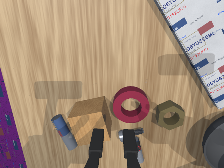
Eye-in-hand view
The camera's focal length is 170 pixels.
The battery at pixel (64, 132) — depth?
The picture puts the battery at pixel (64, 132) at a depth of 27.9 cm.

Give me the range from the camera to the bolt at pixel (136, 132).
In this image, the depth of the bolt at pixel (136, 132) is roughly 27.8 cm.

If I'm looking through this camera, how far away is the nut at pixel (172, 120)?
The distance from the camera to the nut at pixel (172, 120) is 27.0 cm.

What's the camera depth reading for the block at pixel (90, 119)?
The z-distance from the camera to the block at pixel (90, 119) is 22.9 cm.

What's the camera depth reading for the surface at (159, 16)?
The estimated depth of the surface at (159, 16) from the camera is 22.3 cm.

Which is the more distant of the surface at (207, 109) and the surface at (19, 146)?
For the surface at (207, 109) versus the surface at (19, 146), the deeper object is the surface at (19, 146).

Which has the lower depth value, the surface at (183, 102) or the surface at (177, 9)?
Measured from the camera, the closer of the surface at (183, 102) and the surface at (177, 9) is the surface at (177, 9).

